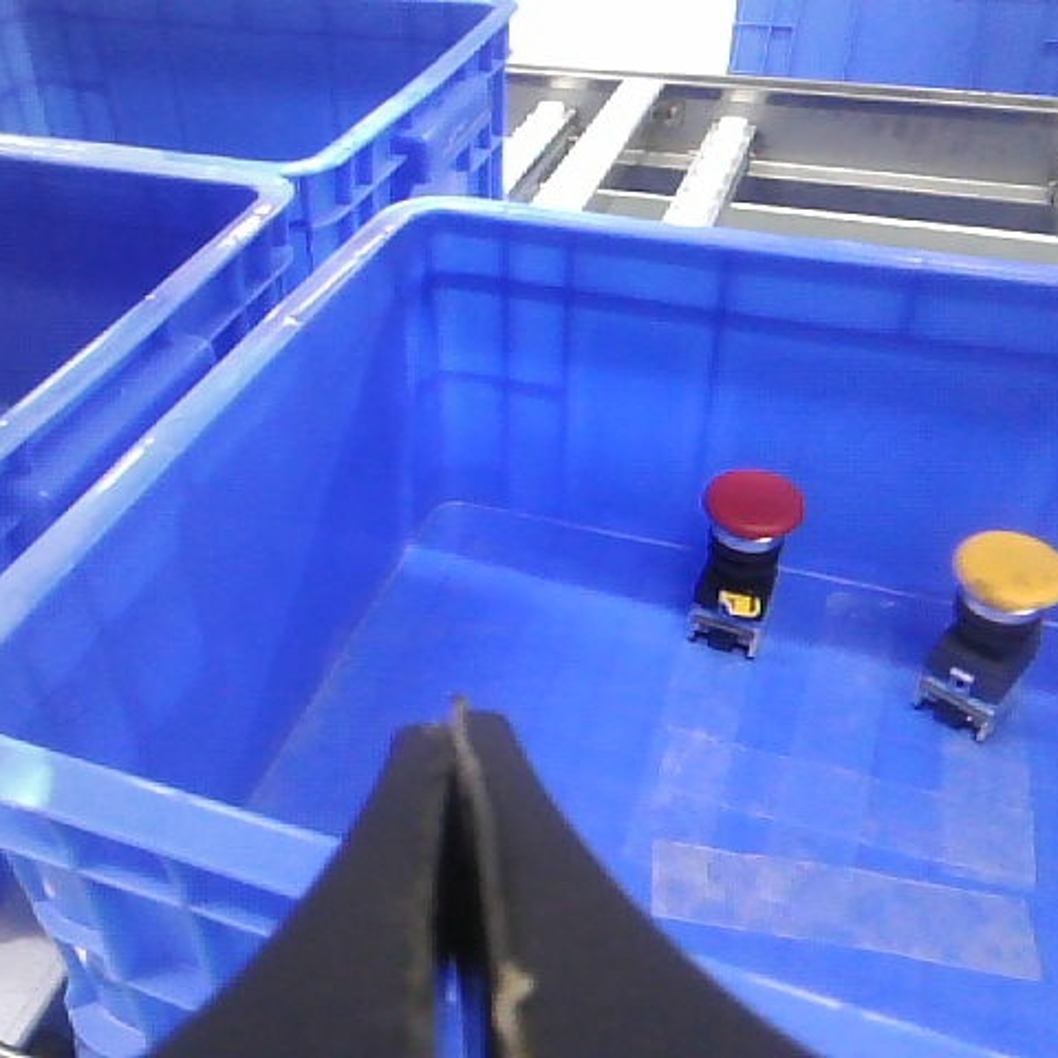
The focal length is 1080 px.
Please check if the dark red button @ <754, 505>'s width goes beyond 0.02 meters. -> Yes
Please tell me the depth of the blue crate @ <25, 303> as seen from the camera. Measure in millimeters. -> 563
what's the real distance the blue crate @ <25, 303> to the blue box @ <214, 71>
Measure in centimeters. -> 30.8
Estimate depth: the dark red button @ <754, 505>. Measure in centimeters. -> 41.2
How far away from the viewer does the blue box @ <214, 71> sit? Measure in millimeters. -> 784
